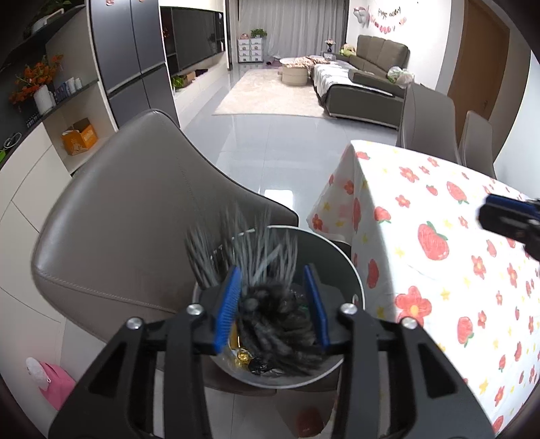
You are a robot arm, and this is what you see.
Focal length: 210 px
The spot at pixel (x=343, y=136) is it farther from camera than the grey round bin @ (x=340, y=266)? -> yes
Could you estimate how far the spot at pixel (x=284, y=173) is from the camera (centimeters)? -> About 154.9 centimeters from the camera.
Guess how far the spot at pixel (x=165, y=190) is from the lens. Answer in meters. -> 0.335 meters or so.
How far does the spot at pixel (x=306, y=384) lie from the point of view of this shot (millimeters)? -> 175 millimeters from the camera.
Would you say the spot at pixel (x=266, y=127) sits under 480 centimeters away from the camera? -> yes
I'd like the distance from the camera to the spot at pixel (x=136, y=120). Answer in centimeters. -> About 27.6 centimeters from the camera.
